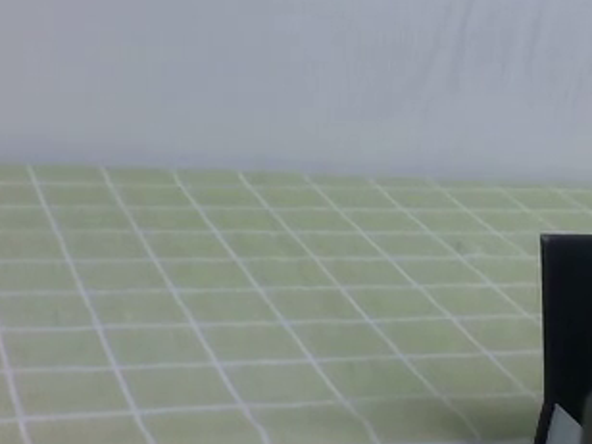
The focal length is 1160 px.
Prompt: I want the depth gap: how far behind pixel (x=354, y=408) is pixel (x=477, y=175)? In centimetres, please. Roughly is fine. Digits only.
Response: 39

Prompt: What's the range from the camera to pixel (x=122, y=193)? In centimetres, please. Roughly is fine. Digits only.
Response: 77

Prompt: In this picture, how far from the camera is pixel (x=531, y=172)? In centimetres, please. Roughly is fine. Digits only.
Response: 95

